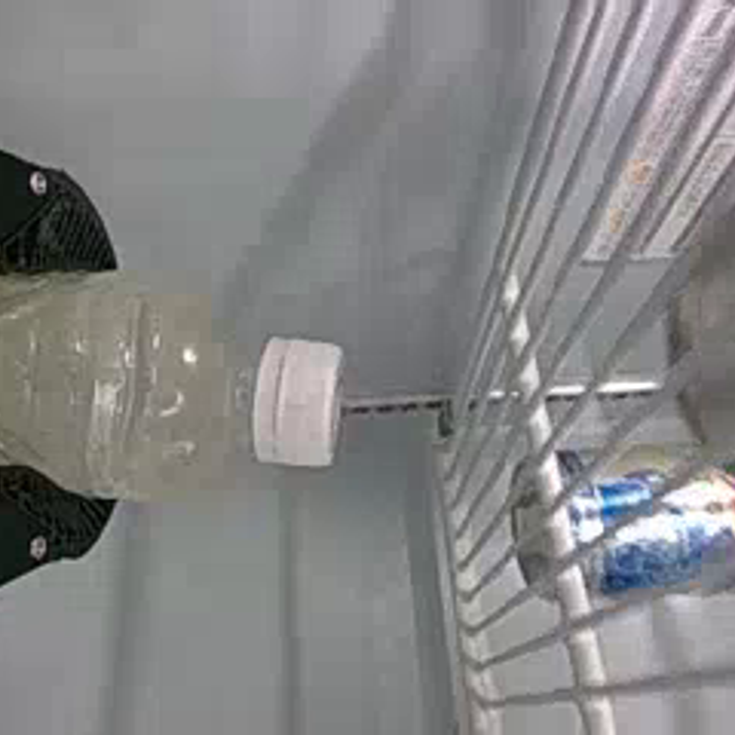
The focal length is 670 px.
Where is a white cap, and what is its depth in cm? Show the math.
Position in the image: (295, 390)
Edges: (254, 399), (337, 406)
Span in the image = √((337 - 254)² + (406 - 399)²) = 83 px
Actual span ≈ 1.8 cm
Distance = focal length · actual span / span in the image = 670 · 1.8 / 83 = 14.5 cm
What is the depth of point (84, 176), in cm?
22.5
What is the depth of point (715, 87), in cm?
10.8
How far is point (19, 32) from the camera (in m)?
0.177
